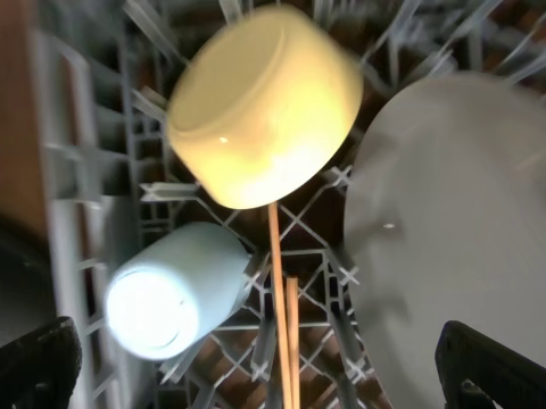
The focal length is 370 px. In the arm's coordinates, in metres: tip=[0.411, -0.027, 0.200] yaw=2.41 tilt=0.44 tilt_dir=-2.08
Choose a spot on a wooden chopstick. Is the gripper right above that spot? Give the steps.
Wooden chopstick: pixel (276, 276)
Spot straight below the gripper: (279, 252)
Offset right in the picture ≈ -0.002 m
Offset up in the picture ≈ -0.017 m
Picture right, in the arm's axes = (cos(yaw), sin(yaw)) = (cos(2.41), sin(2.41)) = (-0.744, 0.668)
Picture up, in the arm's axes = (-sin(yaw), cos(yaw)) = (-0.668, -0.744)
Move = offset right × picture right + offset up × picture up = -0.002 × (-0.744, 0.668) + (-0.017) × (-0.668, -0.744) = (0.013, 0.011) m
New position = tip + move = (0.411, -0.027) + (0.013, 0.011) = (0.424, -0.016) m
Distance to move = √(0.013² + 0.011²) = 0.017 m
Lined up (within 0.02 m)? 0.017 < 0.02, so yes
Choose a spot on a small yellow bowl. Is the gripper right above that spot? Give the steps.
Small yellow bowl: pixel (267, 96)
Spot straight below the gripper: (279, 252)
Offset right in the picture ≈ -0.002 m
Offset up in the picture ≈ 0.087 m
Picture right, in the arm's axes = (cos(yaw), sin(yaw)) = (cos(2.41), sin(2.41)) = (-0.744, 0.668)
Picture up, in the arm's axes = (-sin(yaw), cos(yaw)) = (-0.668, -0.744)
Move = offset right × picture right + offset up × picture up = -0.002 × (-0.744, 0.668) + 0.087 × (-0.668, -0.744) = (-0.057, -0.066) m
New position = tip + move = (0.411, -0.027) + (-0.057, -0.066) = (0.354, -0.093) m
Distance to move = √((-0.057)² + (-0.066)²) = 0.087 m
Lined up (within 0.02 m)? 0.087 ≥ 0.02, so no
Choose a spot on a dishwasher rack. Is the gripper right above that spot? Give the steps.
Dishwasher rack: pixel (113, 46)
Spot straight below the gripper: (279, 252)
Offset right in the picture ≈ -0.129 m
Offset up in the picture ≈ 0.158 m
Picture right, in the arm's axes = (cos(yaw), sin(yaw)) = (cos(2.41), sin(2.41)) = (-0.744, 0.668)
Picture up, in the arm's axes = (-sin(yaw), cos(yaw)) = (-0.668, -0.744)
Move = offset right × picture right + offset up × picture up = -0.129 × (-0.744, 0.668) + 0.158 × (-0.668, -0.744) = (-0.010, -0.204) m
New position = tip + move = (0.411, -0.027) + (-0.010, -0.204) = (0.401, -0.231) m
Distance to move = √((-0.010)² + (-0.204)²) = 0.204 m
Lined up (within 0.02 m)? 0.204 ≥ 0.02, so no
